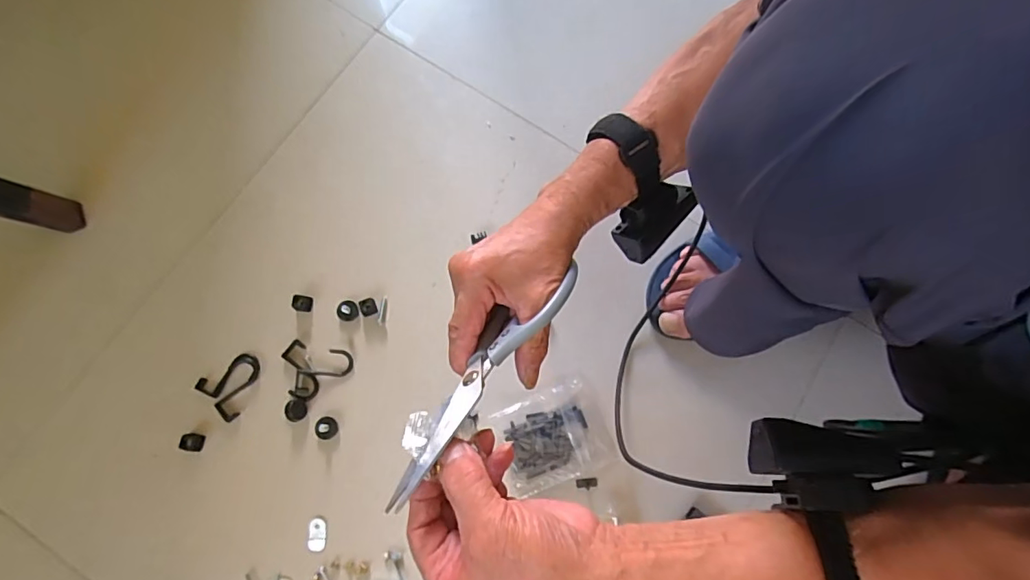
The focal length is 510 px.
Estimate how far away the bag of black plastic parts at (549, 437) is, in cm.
49.0
